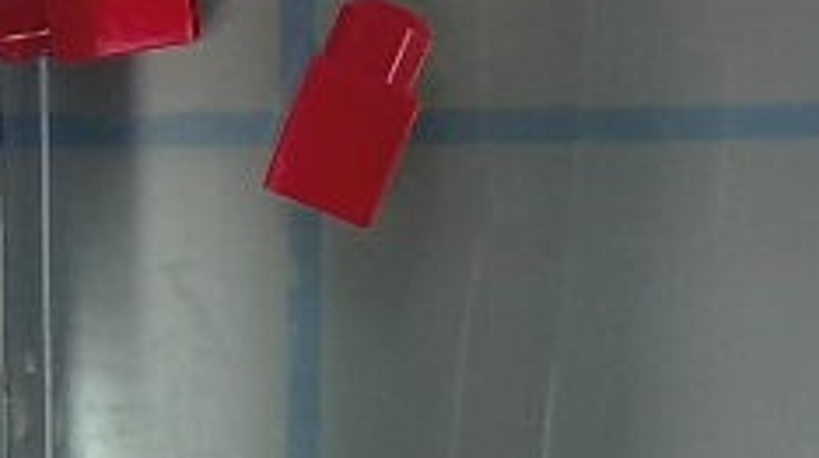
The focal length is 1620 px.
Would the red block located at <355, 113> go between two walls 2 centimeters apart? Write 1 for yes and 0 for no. 0
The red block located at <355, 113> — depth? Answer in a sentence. The range from the camera to the red block located at <355, 113> is 41.8 centimeters.
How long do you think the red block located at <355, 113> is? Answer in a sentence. The longest measurement of the red block located at <355, 113> is around 5.8 centimeters.
